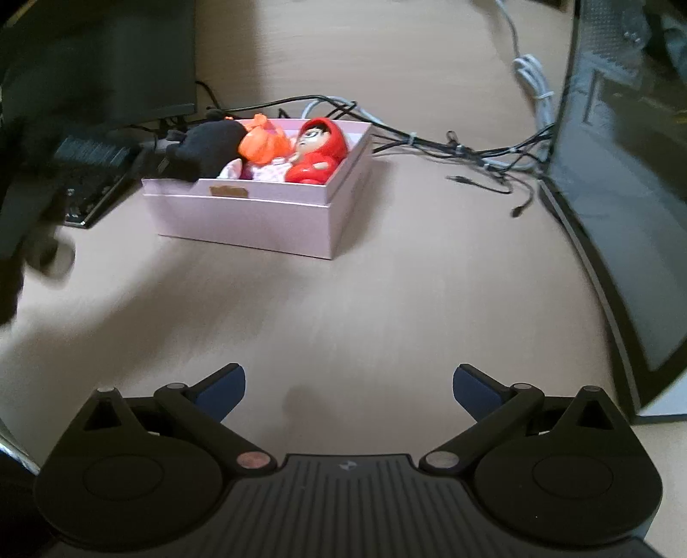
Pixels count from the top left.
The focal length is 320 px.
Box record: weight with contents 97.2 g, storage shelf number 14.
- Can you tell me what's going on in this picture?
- A gripper with two open jaws faces a pale tabletop holding a light pink box of soft-looking toys, with a bundle of cables behind it and dark screen-like panels on either side.
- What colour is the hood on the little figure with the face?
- Red
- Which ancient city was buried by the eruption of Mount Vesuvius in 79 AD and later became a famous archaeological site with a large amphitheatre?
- Pompeii was the city buried by that eruption.
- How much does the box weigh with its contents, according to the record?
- The record gives its weight with contents as 97.2 g.
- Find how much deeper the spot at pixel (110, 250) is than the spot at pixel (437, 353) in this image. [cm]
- 7.9 centimetres
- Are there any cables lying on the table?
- Yes, a bundle near the back.
